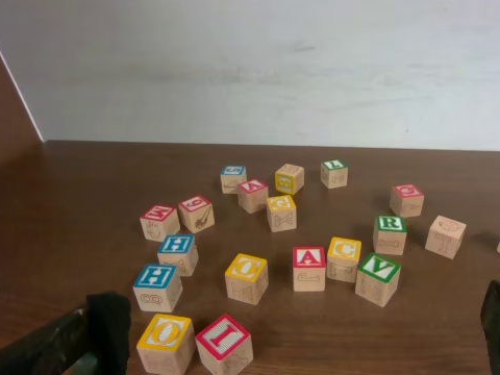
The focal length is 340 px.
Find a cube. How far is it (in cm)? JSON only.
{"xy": [156, 286], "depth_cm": 28.6}
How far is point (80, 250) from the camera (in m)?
0.38
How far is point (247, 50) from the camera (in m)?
0.55
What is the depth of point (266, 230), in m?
0.40
